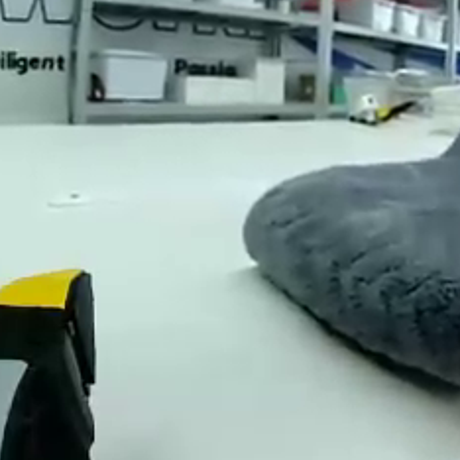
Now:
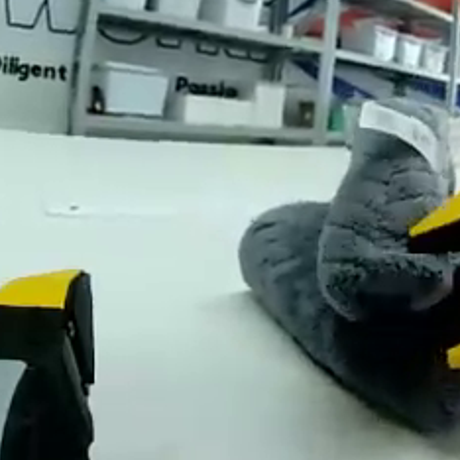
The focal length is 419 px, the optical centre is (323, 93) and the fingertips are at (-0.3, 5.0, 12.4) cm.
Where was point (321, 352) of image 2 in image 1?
[333, 321]
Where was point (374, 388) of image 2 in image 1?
[390, 352]
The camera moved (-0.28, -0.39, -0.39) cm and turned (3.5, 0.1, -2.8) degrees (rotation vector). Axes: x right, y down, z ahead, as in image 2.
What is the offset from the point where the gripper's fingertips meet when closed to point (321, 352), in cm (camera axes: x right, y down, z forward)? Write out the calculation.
In image 1: (333, 321)
Lens distortion: too large to triangulate
Depth by eye ≈ 17.8 cm
Right of the camera ≈ -0.1 cm
Down from the camera ≈ 12.8 cm
Offset = (right, down, depth) - fingertips = (-0.1, 12.8, 17.8) - (-0.3, 5.0, 12.4) = (0.2, 7.8, 5.4) cm
Is that point where the fingertips would close? no
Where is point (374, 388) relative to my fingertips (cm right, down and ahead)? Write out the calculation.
In image 1: (390, 352)
Lens distortion: too large to triangulate
Depth by eye ≈ 14.8 cm
Right of the camera ≈ 2.2 cm
Down from the camera ≈ 12.8 cm
Offset = (right, down, depth) - fingertips = (2.2, 12.8, 14.8) - (-0.3, 5.0, 12.4) = (2.5, 7.8, 2.4) cm
Is that point where the fingertips would close? no
